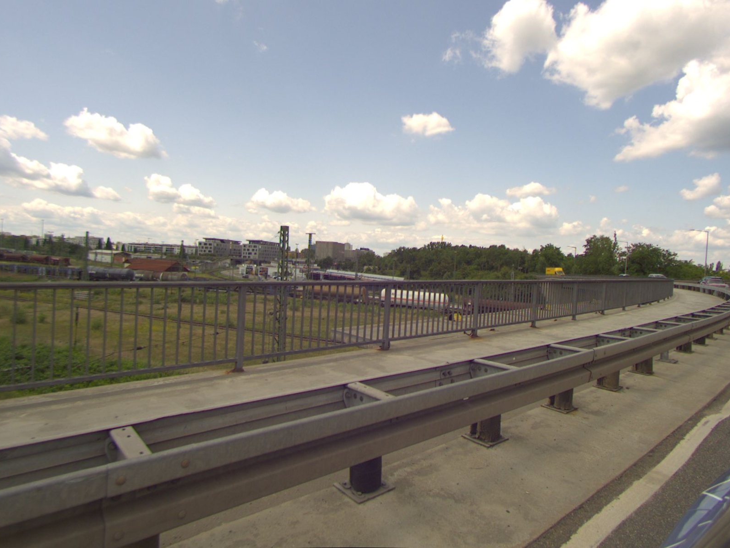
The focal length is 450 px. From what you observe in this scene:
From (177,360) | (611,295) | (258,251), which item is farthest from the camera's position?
(177,360)

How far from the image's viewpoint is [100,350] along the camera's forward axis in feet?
117

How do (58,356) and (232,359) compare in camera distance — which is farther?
(232,359)

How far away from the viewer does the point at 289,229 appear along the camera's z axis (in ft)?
86.1

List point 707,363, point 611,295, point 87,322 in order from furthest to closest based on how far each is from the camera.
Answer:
1. point 87,322
2. point 611,295
3. point 707,363

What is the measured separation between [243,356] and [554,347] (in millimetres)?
37442

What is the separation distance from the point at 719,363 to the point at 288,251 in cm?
2165

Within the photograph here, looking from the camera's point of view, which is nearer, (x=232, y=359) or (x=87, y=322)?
(x=232, y=359)

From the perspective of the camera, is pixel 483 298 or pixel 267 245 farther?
pixel 267 245

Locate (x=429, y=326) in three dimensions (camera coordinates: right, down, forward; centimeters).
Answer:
(128, 100, 906)

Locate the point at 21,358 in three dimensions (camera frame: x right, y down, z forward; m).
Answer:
(-25.57, 6.05, 33.11)

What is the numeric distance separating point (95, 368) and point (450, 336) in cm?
3138

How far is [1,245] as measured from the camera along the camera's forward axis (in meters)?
12.7

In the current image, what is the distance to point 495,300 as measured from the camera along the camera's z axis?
28.6 ft

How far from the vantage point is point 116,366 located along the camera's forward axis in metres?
32.3

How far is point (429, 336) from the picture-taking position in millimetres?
7897

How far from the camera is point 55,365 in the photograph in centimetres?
3125

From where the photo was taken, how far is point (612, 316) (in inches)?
501

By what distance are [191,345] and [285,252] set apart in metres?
24.4

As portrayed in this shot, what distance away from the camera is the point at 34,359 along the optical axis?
31.7 metres

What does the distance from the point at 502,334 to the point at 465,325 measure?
1.05 metres

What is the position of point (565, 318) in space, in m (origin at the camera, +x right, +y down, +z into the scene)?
(5.05, 1.07, 11.55)

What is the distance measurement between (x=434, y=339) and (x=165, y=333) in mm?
49463
